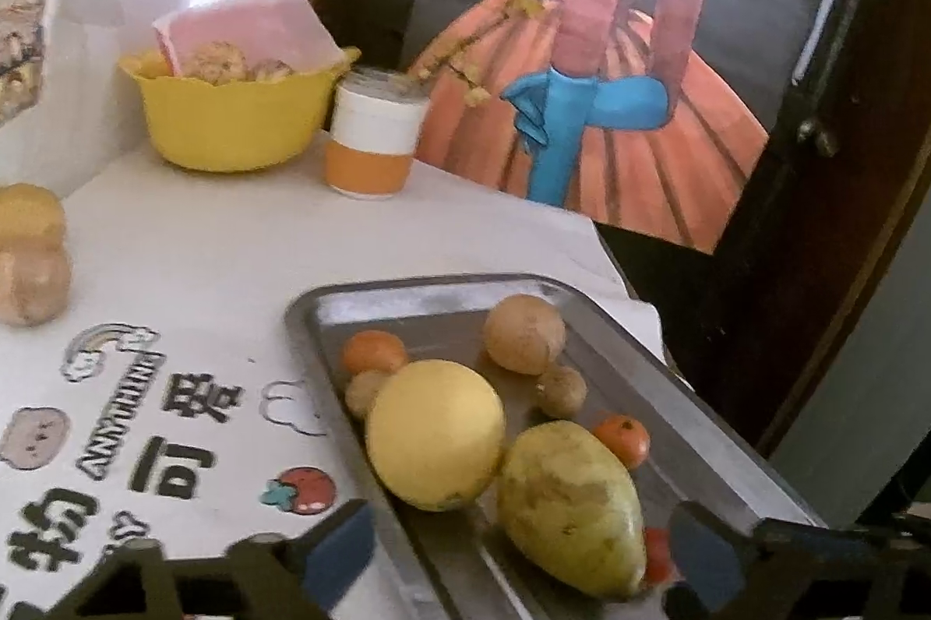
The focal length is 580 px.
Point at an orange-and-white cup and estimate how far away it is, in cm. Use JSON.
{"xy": [381, 107], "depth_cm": 43.2}
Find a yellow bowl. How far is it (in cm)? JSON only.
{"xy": [238, 125], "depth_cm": 38.9}
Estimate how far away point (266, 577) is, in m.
0.086
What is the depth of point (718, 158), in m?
0.866
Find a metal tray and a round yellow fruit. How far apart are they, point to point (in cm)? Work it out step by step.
Metal tray: at (476, 600), depth ≈ 20.1 cm
Round yellow fruit: at (437, 420), depth ≈ 21.1 cm
Gap in the image plane ≈ 6.8 cm
Depth gap = 21.1 − 20.1 = 1.0 cm
Straight-line distance = √(gap in the image plane² + depth gap²) = √(6.8² + 1.0²) = 6.9 cm
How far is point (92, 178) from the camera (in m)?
0.367
